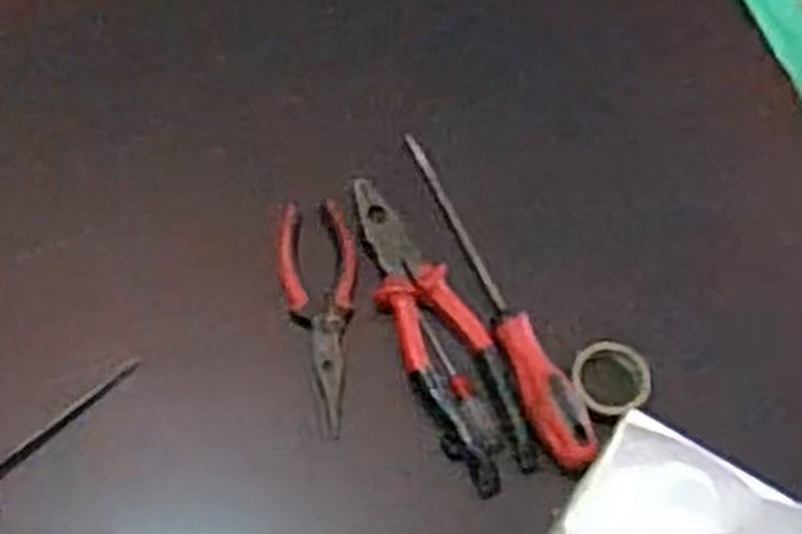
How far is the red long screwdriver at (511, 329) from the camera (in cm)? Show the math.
Opposite edges: (403, 139), (588, 465)
True size parallel to the image plane ≈ 23.2 cm
Size in pixels = sqrt((588 - 403)^2 + (465 - 139)^2) = 375 px
Focal length ≈ 1080 px
Depth = focal length * true size / size in pixels = 1080 * 23.2 / 375 = 66.8 cm
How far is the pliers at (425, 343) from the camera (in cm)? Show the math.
Opposite edges: (354, 178), (498, 491)
True size parallel to the image plane ≈ 21.1 cm
Size in pixels = sqrt((498 - 354)^2 + (491 - 178)^2) = 345 px
Depth = focal length * true size / size in pixels = 1080 * 21.1 / 345 = 66.1 cm
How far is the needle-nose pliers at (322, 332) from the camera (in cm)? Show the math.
Opposite edges: (321, 205), (335, 437)
True size parallel to the image plane ≈ 14.5 cm
Size in pixels = sqrt((335 - 321)^2 + (437 - 205)^2) = 232 px
Depth = focal length * true size / size in pixels = 1080 * 14.5 / 232 = 67.5 cm
